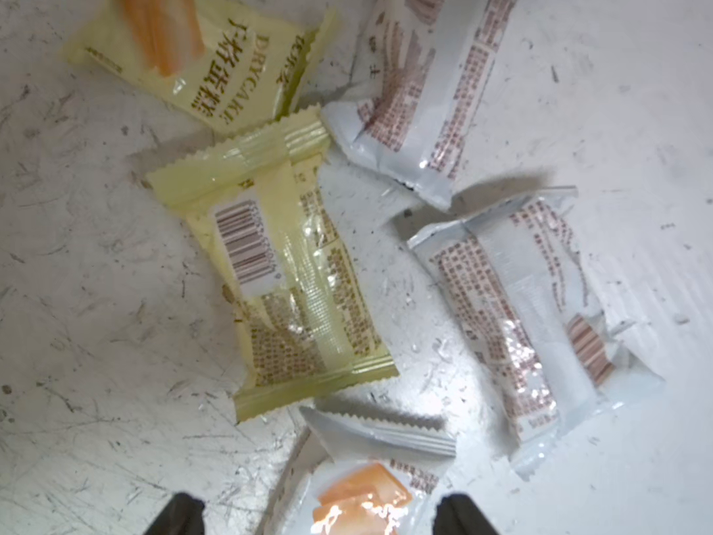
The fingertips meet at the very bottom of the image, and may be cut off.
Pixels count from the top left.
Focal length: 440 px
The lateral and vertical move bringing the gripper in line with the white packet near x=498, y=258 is 2.1 in right and 1.1 in up.
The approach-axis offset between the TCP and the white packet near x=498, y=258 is 2.4 in.
